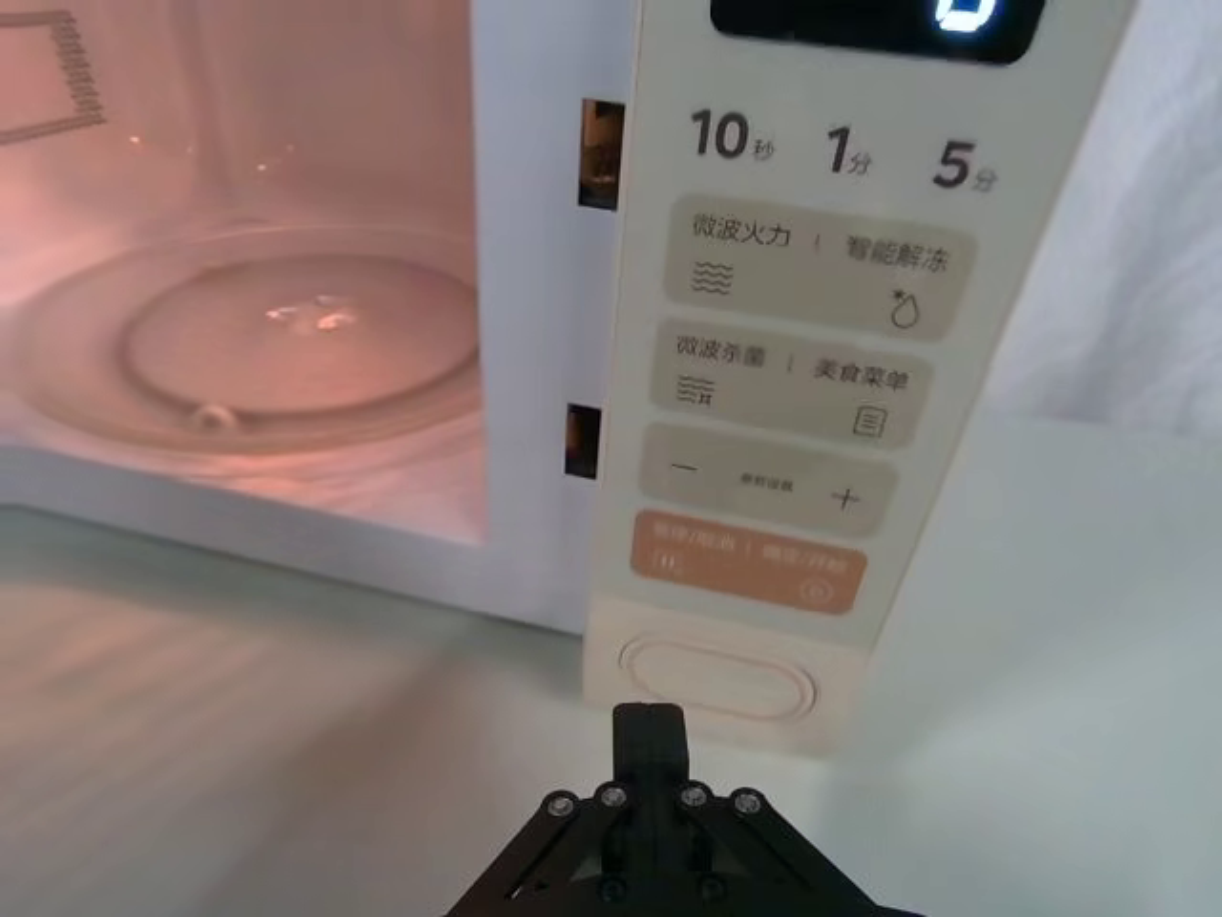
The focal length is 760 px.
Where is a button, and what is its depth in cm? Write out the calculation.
Location: (718, 472)
Edges: (641, 459), (888, 502)
Apparent size = sqrt((888 - 641)^2 + (502 - 459)^2) = 251 px
Physical size: about 5.9 cm
Depth = focal length * physical size / apparent size = 760 * 5.9 / 251 = 17.9 cm
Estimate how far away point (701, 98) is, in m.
0.137
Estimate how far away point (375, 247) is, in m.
0.438
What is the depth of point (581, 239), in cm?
16.1
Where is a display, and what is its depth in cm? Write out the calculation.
Location: (957, 29)
Edges: (722, 32), (1035, 32)
Apparent size = 1035 - 722 = 313 px
Physical size: about 5.1 cm
Depth = focal length * physical size / apparent size = 760 * 5.1 / 313 = 12.4 cm
